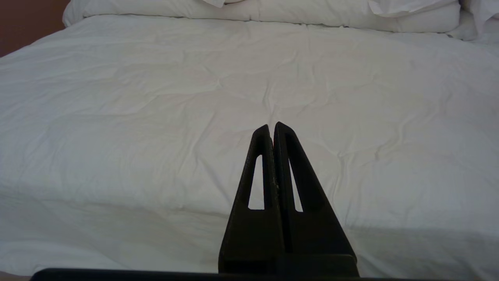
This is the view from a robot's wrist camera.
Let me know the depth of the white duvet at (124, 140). The estimated depth of the white duvet at (124, 140) from the camera is 19.1 in.
